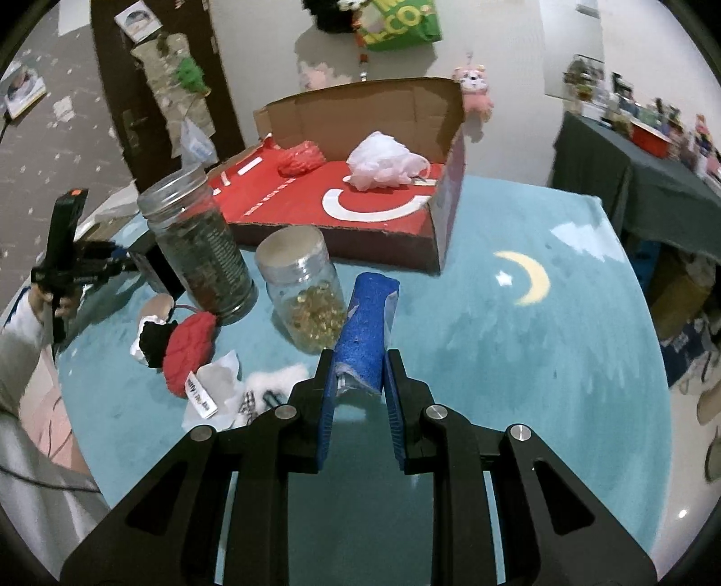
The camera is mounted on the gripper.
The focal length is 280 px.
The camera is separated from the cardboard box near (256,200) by 40 cm.
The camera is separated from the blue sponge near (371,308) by 13 cm.
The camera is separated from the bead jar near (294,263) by 14 cm.
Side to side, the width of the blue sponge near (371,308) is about 2 cm.
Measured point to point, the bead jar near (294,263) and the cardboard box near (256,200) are 32 cm apart.
